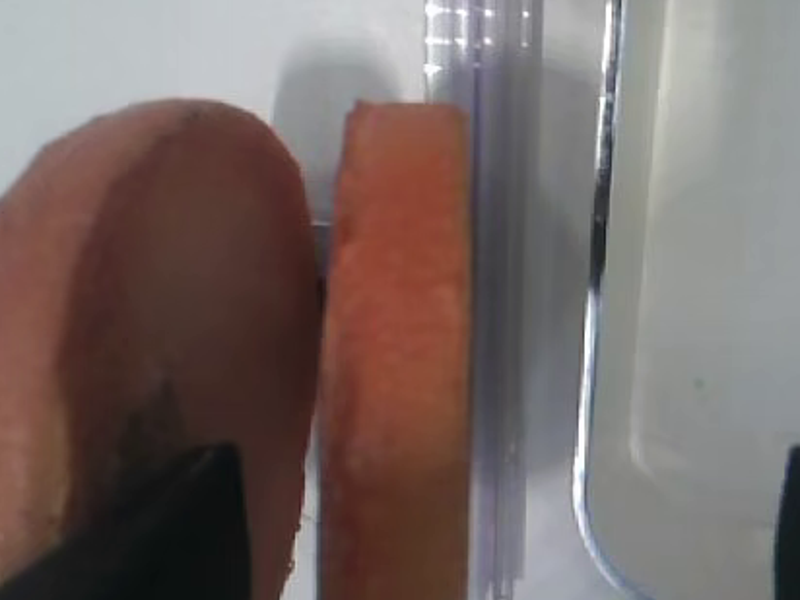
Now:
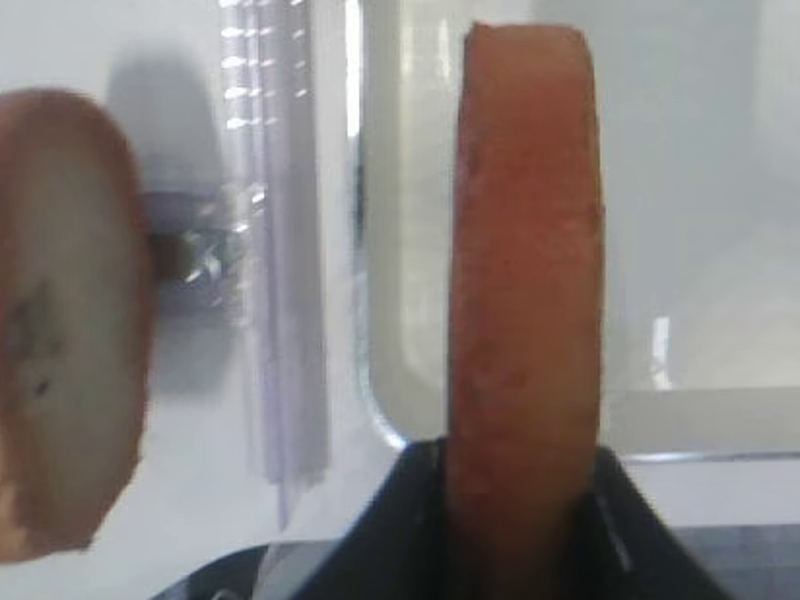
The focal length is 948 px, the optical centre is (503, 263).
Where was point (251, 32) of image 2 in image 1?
[464, 24]
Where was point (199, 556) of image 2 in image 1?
out of view
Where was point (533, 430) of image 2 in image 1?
moved
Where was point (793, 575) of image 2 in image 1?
out of view
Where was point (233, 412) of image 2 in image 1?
hidden
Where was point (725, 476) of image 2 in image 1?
out of view
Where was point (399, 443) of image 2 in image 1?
[613, 570]
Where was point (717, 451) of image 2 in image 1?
out of view
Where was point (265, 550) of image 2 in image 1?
out of view
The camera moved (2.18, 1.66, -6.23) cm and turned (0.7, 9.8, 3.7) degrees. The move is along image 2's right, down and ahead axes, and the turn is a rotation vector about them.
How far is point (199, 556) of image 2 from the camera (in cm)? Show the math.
Same point in image 1: out of view, so can't triangulate
Depth by eye ≈ 28.0 cm
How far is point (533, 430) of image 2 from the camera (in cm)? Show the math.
Same point in image 1: it moved, so can't triangulate
Depth by eye ≈ 9.3 cm
